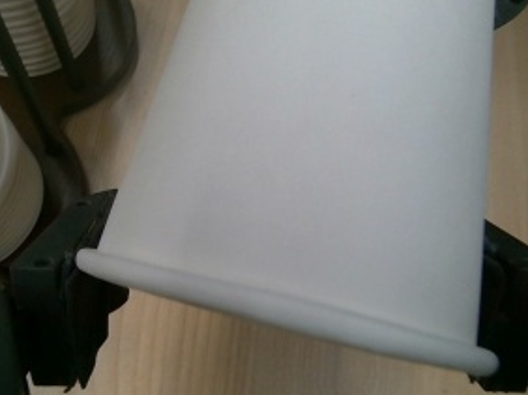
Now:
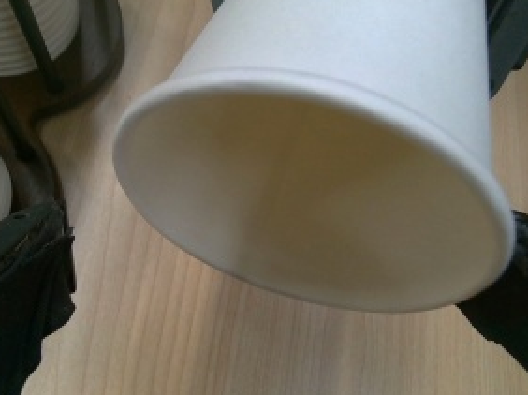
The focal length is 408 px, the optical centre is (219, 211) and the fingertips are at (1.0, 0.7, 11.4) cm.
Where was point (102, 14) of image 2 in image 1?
[116, 14]
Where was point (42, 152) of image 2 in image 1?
[68, 147]
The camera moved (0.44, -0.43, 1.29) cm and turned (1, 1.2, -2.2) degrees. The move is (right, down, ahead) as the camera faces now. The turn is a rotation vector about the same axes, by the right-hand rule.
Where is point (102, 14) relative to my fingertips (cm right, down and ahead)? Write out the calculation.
Match in image 1: (116, 14)
Lens distortion: small, but there's too little parallax to triangulate reliably
Estimated depth ≈ 21.7 cm
Right of the camera = (x - centre x) · depth / focal length = (102 - 219) · 21.7 / 408 = -6.2 cm
Down from the camera = (y - centre y) · depth / focal length = (14 - 211) · 21.7 / 408 = -10.5 cm
Offset = (right, down, depth) - fingertips = (-6.2, -10.5, 21.7) - (1.0, 0.7, 11.4) = (-7.2, -11.2, 10.3) cm
If I closed now, would that point be between the fingertips? no
